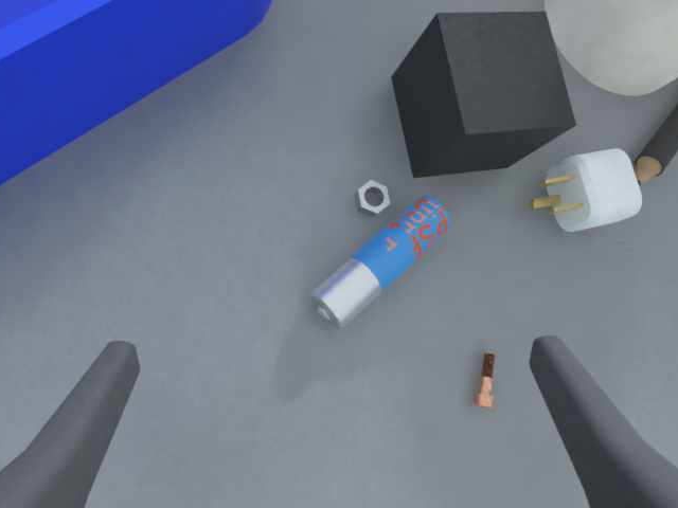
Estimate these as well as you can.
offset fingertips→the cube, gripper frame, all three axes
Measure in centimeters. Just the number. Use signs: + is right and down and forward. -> 5.5, -4.3, 10.0
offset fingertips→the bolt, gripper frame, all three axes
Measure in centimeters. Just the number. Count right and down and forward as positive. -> 6.3, 6.9, 6.7
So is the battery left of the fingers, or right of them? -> right
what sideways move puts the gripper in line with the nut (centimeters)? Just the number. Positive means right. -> 1.9
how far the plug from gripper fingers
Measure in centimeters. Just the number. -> 15.7
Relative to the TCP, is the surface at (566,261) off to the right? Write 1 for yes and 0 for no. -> 1
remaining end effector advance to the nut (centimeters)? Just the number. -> 11.1
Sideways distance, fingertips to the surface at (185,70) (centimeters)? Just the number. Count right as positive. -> -6.0
